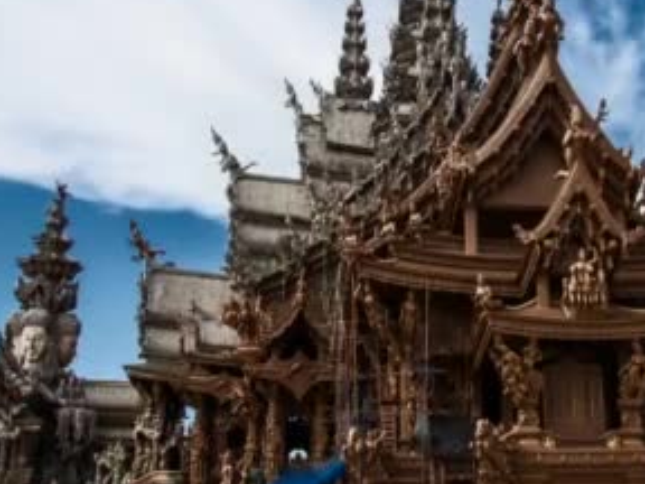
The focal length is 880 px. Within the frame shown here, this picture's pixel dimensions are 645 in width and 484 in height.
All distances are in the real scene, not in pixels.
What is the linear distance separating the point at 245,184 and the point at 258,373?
1853 cm

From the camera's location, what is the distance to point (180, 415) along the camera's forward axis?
34531 millimetres

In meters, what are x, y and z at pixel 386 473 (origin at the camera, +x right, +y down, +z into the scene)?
(1.29, 4.63, 17.74)

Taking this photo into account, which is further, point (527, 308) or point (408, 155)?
point (408, 155)

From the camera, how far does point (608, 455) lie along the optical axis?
1690 centimetres

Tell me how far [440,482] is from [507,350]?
3060 mm

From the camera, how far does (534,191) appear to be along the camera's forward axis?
22309 millimetres

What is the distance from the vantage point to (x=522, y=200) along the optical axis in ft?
72.7

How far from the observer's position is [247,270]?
36.7 m

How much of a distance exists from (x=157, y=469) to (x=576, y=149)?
2060 cm

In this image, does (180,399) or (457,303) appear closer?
(457,303)

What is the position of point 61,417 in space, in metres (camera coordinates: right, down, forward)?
(-11.04, 7.45, 38.57)

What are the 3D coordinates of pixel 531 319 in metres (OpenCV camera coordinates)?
(4.30, 1.58, 17.87)

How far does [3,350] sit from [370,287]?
22.9 meters

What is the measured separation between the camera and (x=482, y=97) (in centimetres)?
2455

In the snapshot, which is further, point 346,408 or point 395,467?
point 346,408

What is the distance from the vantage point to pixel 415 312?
19.8 meters

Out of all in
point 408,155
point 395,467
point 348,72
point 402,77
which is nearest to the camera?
point 395,467

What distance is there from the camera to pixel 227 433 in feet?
98.1

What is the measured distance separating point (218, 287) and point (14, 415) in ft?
33.2

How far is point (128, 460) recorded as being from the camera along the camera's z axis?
39062 mm

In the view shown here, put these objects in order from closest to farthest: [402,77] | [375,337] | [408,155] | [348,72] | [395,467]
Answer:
1. [395,467]
2. [375,337]
3. [408,155]
4. [402,77]
5. [348,72]

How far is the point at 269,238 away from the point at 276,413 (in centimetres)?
1615
